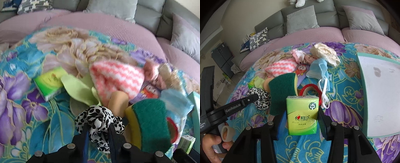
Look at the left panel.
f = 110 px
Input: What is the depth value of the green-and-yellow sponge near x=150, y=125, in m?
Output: Around 0.136 metres.
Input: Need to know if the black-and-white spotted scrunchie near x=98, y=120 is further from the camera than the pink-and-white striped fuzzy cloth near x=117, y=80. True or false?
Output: false
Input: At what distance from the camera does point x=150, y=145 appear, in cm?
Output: The camera is 12.2 centimetres from point x=150, y=145.
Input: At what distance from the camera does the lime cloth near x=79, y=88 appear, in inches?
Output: The camera is 7.1 inches from the lime cloth near x=79, y=88.
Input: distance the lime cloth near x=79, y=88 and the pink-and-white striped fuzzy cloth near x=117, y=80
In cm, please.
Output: approx 6.8 centimetres
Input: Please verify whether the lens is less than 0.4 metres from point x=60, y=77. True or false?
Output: true
